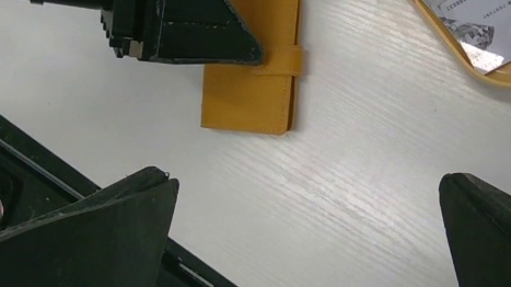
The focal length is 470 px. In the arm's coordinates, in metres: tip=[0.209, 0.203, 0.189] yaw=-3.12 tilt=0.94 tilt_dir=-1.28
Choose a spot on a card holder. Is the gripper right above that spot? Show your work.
Card holder: at (247, 100)
Where the gripper would land: (401, 152)
Offset right in the picture ~ -0.107 m
Offset up in the picture ~ 0.035 m
Picture right, in the arm's axes = (cos(yaw), sin(yaw)) = (cos(-3.12), sin(-3.12)) = (-1.000, -0.022)
Picture up, in the arm's axes = (-sin(yaw), cos(yaw)) = (0.022, -1.000)
Move = offset right * picture right + offset up * picture up = -0.107 * (-1.000, -0.022) + 0.035 * (0.022, -1.000) = (0.108, -0.033) m
Target = tip + move = (0.209, 0.203) + (0.108, -0.033) = (0.317, 0.170) m
Distance to move = sqrt(0.108**2 + (-0.033)**2) = 0.113 m
Lined up (within 0.02 m)? 0.113 >= 0.02, so no
